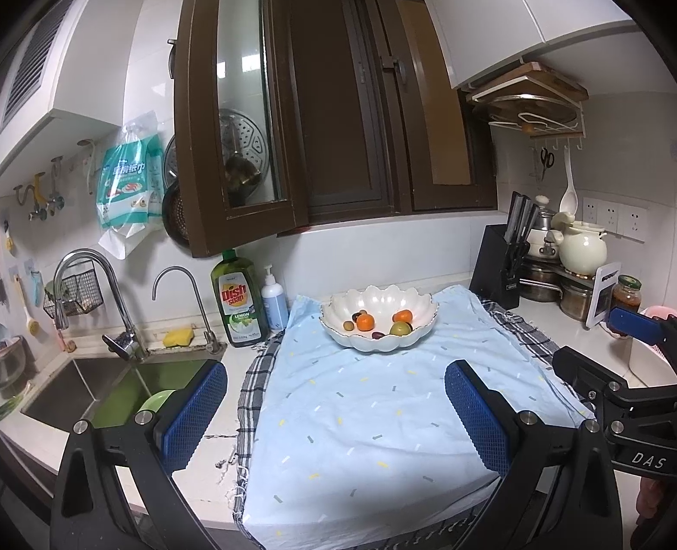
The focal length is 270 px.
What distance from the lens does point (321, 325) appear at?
70.8 centimetres

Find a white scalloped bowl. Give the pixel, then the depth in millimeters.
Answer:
(419, 303), 667 millimeters

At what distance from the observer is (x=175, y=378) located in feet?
2.078

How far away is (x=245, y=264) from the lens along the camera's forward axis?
0.619 m

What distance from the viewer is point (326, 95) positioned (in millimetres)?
735

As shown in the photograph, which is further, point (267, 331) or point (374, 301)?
point (374, 301)

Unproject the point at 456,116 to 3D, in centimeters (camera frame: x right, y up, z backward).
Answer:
(40.9, 55.6, -73.6)

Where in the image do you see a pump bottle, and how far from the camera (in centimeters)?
(274, 303), 66.8 centimeters

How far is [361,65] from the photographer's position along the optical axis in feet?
2.326

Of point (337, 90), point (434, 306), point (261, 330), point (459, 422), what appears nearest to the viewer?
point (459, 422)

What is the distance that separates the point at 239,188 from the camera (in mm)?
586

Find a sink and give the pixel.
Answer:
(80, 389)

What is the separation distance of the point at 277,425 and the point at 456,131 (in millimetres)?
975

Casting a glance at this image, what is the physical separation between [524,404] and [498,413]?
1.325ft

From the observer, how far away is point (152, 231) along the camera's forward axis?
0.604 m

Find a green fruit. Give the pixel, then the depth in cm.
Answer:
[400,328], 56.1 cm

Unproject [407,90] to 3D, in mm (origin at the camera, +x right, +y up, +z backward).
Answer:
(221, 593, -681)

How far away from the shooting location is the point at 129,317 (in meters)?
0.604

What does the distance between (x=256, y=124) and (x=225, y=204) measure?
281mm

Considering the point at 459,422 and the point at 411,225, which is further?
the point at 411,225

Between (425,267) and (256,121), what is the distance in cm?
64.2

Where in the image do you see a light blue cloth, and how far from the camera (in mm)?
(364, 407), 407 mm
